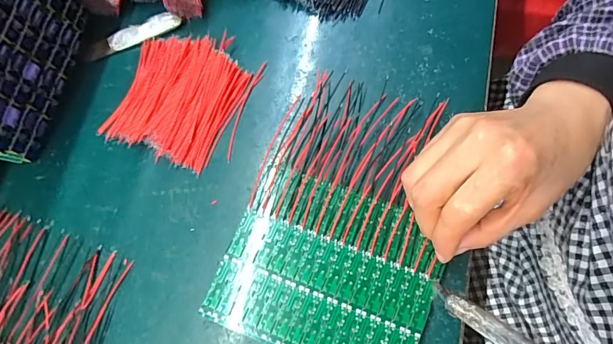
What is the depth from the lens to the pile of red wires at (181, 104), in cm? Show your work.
Edge pixels: (225, 33), (172, 162)
Real size parallel to the image plane ≈ 11.7 cm
Apparent size = √((225 - 172)² + (162 - 33)²) = 139 px
Focal length ≈ 390 px
Distance from the camera = focal length × real size / apparent size = 390 × 11.7 / 139 = 32.8 cm
